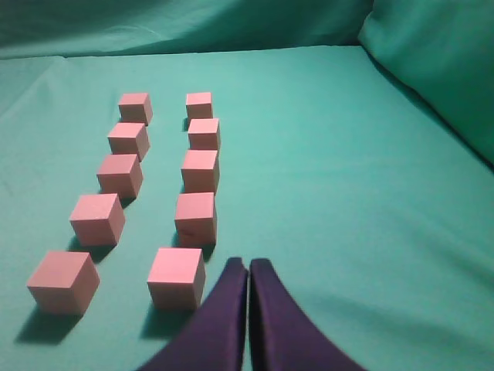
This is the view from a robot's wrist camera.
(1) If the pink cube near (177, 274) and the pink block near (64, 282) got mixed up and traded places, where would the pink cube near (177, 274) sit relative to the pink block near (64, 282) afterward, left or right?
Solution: left
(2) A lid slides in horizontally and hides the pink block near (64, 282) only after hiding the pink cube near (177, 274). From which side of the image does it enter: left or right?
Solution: right
